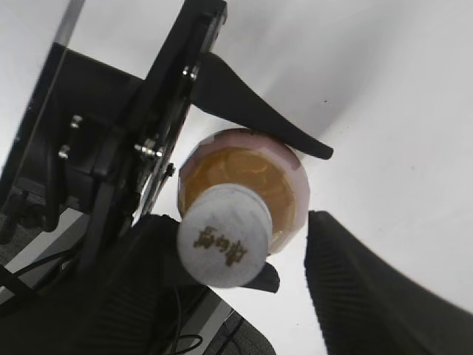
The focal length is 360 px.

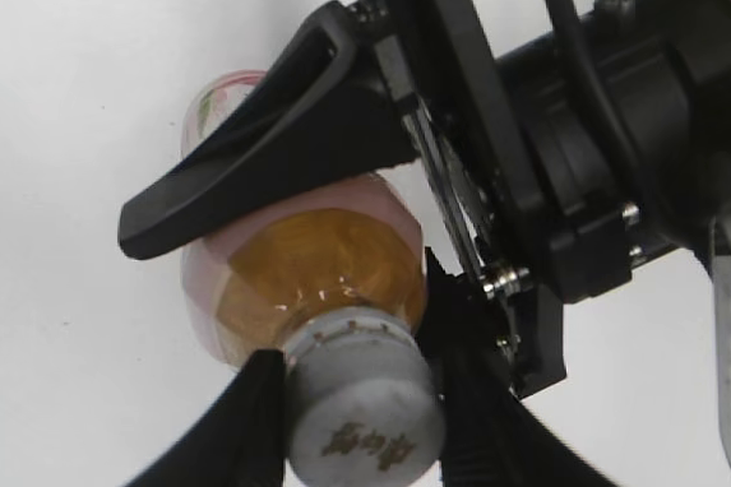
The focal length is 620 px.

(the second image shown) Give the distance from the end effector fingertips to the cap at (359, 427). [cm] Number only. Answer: 2.6
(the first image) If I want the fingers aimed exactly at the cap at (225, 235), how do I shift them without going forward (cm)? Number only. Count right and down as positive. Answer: (-0.3, -1.2)
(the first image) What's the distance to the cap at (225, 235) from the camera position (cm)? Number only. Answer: 10.3
